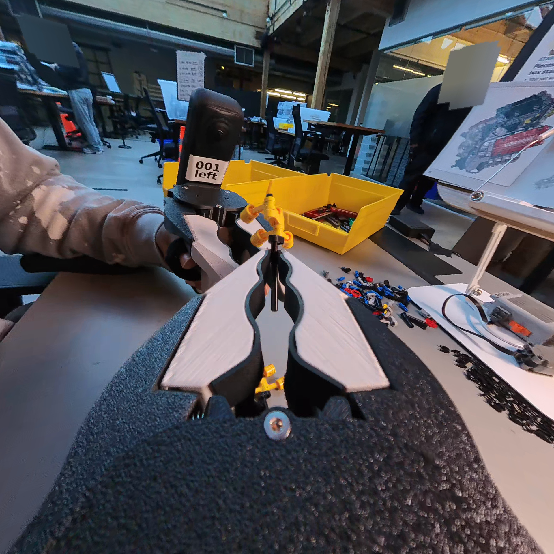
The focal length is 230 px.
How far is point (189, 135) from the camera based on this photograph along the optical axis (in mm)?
202

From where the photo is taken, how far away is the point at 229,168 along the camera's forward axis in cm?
65.1

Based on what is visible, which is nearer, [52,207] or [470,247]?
[52,207]

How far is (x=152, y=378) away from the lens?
6.5 centimetres

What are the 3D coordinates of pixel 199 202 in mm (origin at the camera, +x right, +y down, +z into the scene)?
(-71, -68, 213)

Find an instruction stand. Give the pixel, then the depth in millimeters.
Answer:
(494, 135), 289 millimeters

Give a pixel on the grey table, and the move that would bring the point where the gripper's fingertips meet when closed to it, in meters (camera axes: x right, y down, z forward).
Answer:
[90,329], offset (-0.199, 0.071, 0.096)

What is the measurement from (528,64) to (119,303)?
57.1cm

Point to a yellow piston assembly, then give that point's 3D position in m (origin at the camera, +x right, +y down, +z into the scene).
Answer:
(279, 219), at (0.001, -0.036, 0.146)

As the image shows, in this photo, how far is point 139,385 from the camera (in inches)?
2.51

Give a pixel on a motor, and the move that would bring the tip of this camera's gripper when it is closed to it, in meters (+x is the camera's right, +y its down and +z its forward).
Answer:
(501,314), offset (0.300, 0.064, 0.158)

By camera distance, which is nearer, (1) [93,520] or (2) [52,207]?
(1) [93,520]

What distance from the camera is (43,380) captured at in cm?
19.9

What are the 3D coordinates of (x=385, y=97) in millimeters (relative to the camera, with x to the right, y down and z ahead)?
(2327, -3854, 4979)

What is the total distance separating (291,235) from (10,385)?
262 mm

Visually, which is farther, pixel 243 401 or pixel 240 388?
pixel 243 401

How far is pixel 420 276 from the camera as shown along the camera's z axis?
0.437 m

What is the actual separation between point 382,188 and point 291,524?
2.306ft

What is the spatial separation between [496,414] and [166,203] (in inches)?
14.48

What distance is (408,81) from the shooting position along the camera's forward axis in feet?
14.665

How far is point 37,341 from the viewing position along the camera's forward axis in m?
0.229
